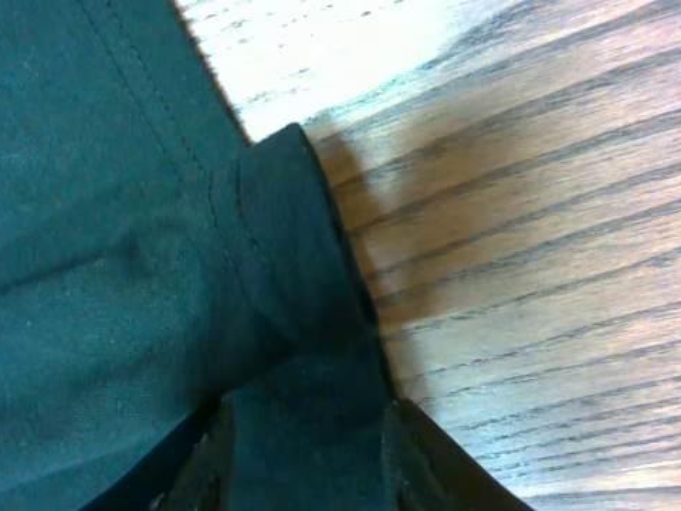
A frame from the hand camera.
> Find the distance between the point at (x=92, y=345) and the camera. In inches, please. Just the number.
4.9
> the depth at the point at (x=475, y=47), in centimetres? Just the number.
10.0
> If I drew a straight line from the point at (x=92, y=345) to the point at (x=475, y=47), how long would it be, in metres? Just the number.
0.123
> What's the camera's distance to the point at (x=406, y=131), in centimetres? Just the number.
10.5
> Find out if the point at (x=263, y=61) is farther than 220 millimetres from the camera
no
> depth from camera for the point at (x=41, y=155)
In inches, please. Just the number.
4.3
